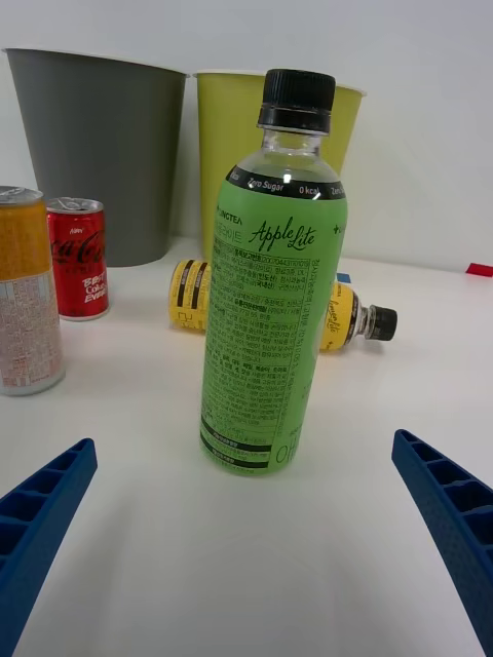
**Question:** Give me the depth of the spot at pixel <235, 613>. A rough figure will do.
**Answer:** roughly 173 mm

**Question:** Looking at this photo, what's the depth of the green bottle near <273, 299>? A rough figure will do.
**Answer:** roughly 181 mm

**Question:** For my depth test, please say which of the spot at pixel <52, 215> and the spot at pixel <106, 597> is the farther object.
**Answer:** the spot at pixel <52, 215>

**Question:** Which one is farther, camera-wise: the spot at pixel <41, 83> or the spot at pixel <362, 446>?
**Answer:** the spot at pixel <41, 83>

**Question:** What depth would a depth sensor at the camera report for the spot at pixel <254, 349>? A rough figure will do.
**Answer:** roughly 194 mm

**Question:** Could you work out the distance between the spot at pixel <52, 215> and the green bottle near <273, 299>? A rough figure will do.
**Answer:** roughly 245 mm

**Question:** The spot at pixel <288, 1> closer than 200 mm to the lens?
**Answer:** no

